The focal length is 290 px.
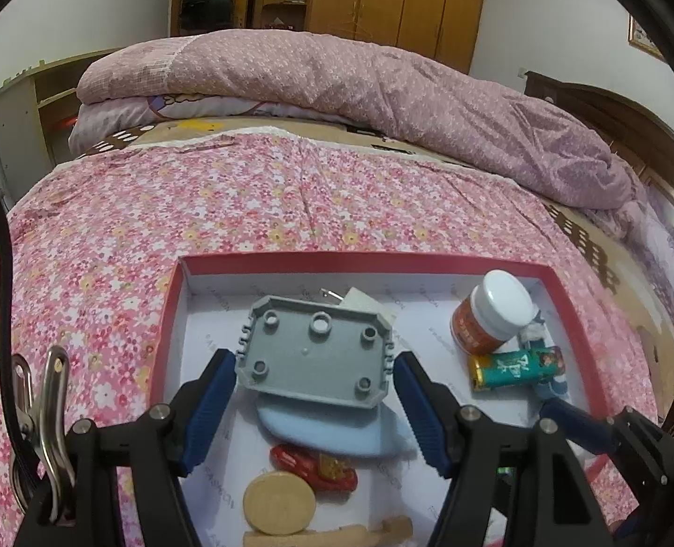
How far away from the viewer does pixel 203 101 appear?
18.43 inches

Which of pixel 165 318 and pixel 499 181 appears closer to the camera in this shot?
pixel 165 318

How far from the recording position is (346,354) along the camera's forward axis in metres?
0.12

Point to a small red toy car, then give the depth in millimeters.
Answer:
(313, 469), 102 millimeters

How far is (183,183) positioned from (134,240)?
0.10 m

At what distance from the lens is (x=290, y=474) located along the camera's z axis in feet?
0.32

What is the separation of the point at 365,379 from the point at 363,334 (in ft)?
0.06

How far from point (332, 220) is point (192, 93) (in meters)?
0.49

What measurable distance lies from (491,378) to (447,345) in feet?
0.12

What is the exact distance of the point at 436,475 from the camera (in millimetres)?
117

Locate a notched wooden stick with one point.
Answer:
(325, 539)

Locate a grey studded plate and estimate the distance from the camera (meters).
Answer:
(316, 354), 0.119 meters

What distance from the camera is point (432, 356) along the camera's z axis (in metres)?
0.16

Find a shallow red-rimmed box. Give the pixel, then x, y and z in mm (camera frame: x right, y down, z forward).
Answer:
(372, 260), at (20, -8, 164)

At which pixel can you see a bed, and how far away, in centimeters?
(241, 222), 22.0 centimeters

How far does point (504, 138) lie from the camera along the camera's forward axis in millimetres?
507

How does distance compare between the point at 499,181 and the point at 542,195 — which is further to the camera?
the point at 542,195

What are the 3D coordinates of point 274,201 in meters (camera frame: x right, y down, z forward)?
(-0.055, -0.065, 0.246)

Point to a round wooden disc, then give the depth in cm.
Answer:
(278,502), 9.0 cm

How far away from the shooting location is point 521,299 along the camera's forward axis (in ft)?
0.48

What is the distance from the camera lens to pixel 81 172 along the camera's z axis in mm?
240

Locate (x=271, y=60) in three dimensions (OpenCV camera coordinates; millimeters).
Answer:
(-120, -428, 450)

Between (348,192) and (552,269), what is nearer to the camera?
(552,269)
